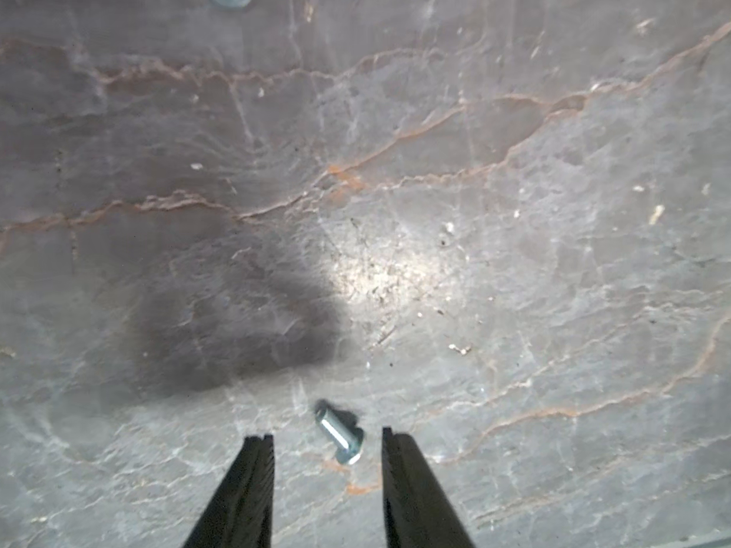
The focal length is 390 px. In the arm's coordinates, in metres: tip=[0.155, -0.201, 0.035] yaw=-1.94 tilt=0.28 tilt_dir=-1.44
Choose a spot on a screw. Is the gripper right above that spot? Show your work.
Screw: pixel (345, 435)
Going straight down, the gripper lands at: (302, 393)
Error right in the image ≈ 0.013 m
Error up in the image ≈ -0.016 m
Image right, in the arm's axes = (cos(yaw), sin(yaw)) = (cos(-1.94), sin(-1.94)) = (-0.361, -0.933)
Image up, in the arm's axes = (-sin(yaw), cos(yaw)) = (0.933, -0.361)
Move = error right * image right + error up * image up = 0.013 * (-0.361, -0.933) + (-0.016) * (0.933, -0.361) = (-0.020, -0.006) m
Target = tip + move = (0.155, -0.201) + (-0.020, -0.006) = (0.135, -0.207) m
Distance to move = sqrt((-0.020)^2 + (-0.006)^2) = 0.021 m
Lined up (within 0.02 m)? 0.021 >= 0.02, so no
